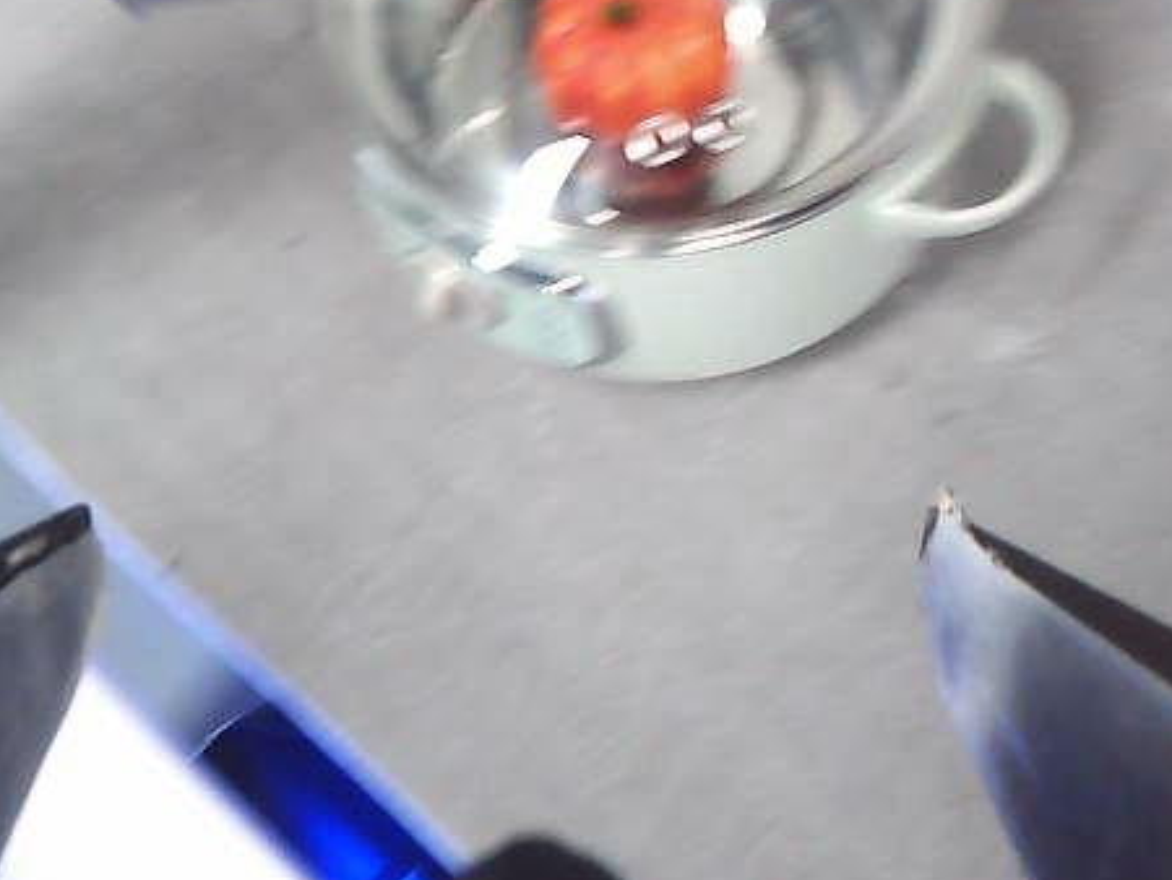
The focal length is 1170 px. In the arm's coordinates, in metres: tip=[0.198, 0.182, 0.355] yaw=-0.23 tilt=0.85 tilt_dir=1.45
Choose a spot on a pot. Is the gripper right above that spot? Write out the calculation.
Pot: pixel (756, 300)
Where the gripper would land: (613, 802)
Error right in the image ≈ 0.059 m
Error up in the image ≈ 0.156 m
Image right, in the arm's axes = (cos(yaw), sin(yaw)) = (cos(-0.23), sin(-0.23)) = (0.974, -0.228)
Image up, in the arm's axes = (-sin(yaw), cos(yaw)) = (0.228, 0.974)
Move = error right × image right + error up × image up = 0.059 × (0.974, -0.228) + 0.156 × (0.228, 0.974) = (0.093, 0.138) m
Goal = tip + move = (0.198, 0.182) + (0.093, 0.138) = (0.291, 0.320) m
Distance to move = √(0.093² + 0.138²) = 0.166 m
Lined up (within 0.02 m)? 0.166 ≥ 0.02, so no
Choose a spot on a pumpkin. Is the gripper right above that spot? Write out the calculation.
Pumpkin: pixel (634, 45)
Where the gripper would land: (613, 802)
Error right in the image ≈ 0.019 m
Error up in the image ≈ 0.255 m
Image right, in the arm's axes = (cos(yaw), sin(yaw)) = (cos(-0.23), sin(-0.23)) = (0.974, -0.228)
Image up, in the arm's axes = (-sin(yaw), cos(yaw)) = (0.228, 0.974)
Move = error right × image right + error up × image up = 0.019 × (0.974, -0.228) + 0.255 × (0.228, 0.974) = (0.077, 0.244) m
Goal = tip + move = (0.198, 0.182) + (0.077, 0.244) = (0.275, 0.426) m
Distance to move = √(0.077² + 0.244²) = 0.256 m
Lined up (within 0.02 m)? 0.256 ≥ 0.02, so no
